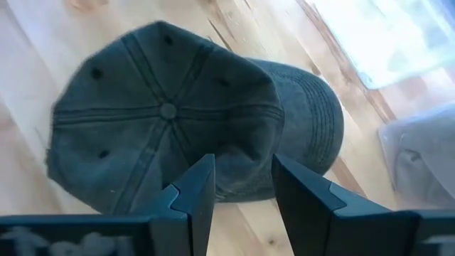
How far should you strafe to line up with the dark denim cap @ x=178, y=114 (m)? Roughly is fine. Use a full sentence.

Lining my fingers up with the dark denim cap @ x=178, y=114 takes a sideways move of 0.05 m left.

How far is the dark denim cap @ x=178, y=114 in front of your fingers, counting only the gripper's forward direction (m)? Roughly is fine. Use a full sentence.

Along where the gripper points, the separation between its tips and the dark denim cap @ x=178, y=114 is 0.10 m.

